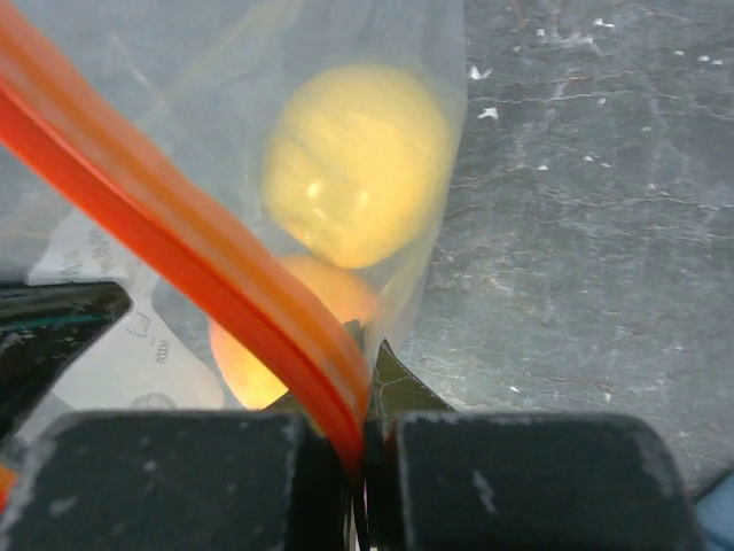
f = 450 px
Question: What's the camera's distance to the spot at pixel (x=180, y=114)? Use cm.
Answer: 29.9 centimetres.

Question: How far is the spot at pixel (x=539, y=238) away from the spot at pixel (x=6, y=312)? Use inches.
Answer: 10.3 inches.

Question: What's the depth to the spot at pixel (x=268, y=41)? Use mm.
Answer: 282 millimetres.

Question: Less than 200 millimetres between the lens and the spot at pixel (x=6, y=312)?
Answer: Yep.

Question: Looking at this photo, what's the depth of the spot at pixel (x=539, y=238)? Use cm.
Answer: 27.9 centimetres.

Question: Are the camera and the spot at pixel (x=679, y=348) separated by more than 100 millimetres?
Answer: Yep.

